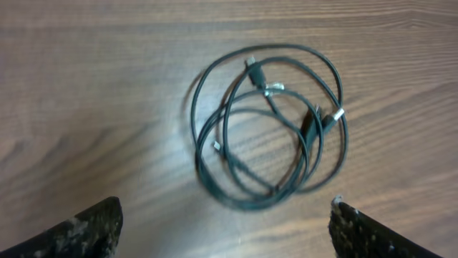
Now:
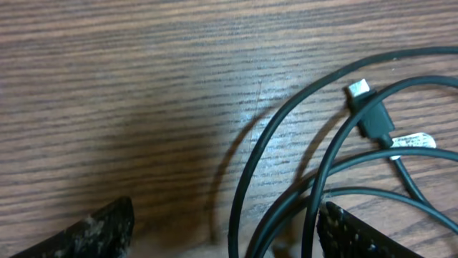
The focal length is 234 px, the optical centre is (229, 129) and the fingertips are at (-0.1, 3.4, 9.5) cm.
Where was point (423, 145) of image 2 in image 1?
[279, 88]
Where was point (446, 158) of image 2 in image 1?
[288, 94]
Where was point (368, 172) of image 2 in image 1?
[255, 102]
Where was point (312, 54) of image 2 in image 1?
[229, 44]
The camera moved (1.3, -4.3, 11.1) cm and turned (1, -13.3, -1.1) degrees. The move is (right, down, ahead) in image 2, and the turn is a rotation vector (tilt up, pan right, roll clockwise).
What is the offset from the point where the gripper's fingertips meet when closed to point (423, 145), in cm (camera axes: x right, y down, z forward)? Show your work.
In image 1: (279, 88)
Lens distortion: small
Corrected for the turn = (279, 88) rotated by (-1, 13.3, 1.1) degrees = (340, 91)
Parallax in x = 340 - 423 = -83 px
Pixels from centre = 340 - 229 = 111 px
Depth = (focal length · move right - pixels from centre · move ahead) / parallax = (234 · 1.3 - 111 · 11.1) / (-83) = (304.2 - 1232.1) / (-83) = -927.9 / (-83) = 11.2 cm
Right of the camera = (x - centre x) · depth / focal length = (423 - 229) · 11.2 / 234 = 9.3 cm
Down from the camera = (y - centre y) · depth / focal length = (145 - 129) · 11.2 / 234 = 0.8 cm
From the fingertips = (right, down, depth) - fingertips = (9.3, 0.8, 11.2) - (-0.1, 3.4, 9.5) = (9.4, -2.6, 1.7) cm
Between the fingers? no
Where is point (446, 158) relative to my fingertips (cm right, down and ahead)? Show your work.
In image 1: (288, 94)
Lens distortion: small
Corrected for the turn = (288, 94) rotated by (-1, 13.3, 1.1) degrees = (351, 97)
Parallax in x = 351 - 446 = -95 px
Pixels from centre = 351 - 229 = 122 px
Depth = (focal length · move right - pixels from centre · move ahead) / parallax = (234 · 1.3 - 122 · 11.1) / (-95) = (304.2 - 1354.2) / (-95) = -1050 / (-95) = 11.1 cm
Right of the camera = (x - centre x) · depth / focal length = (446 - 229) · 11.1 / 234 = 10.3 cm
Down from the camera = (y - centre y) · depth / focal length = (158 - 129) · 11.1 / 234 = 1.4 cm
From the fingertips = (right, down, depth) - fingertips = (10.3, 1.4, 11.1) - (-0.1, 3.4, 9.5) = (10.4, -2.0, 1.6) cm
Between the fingers? no
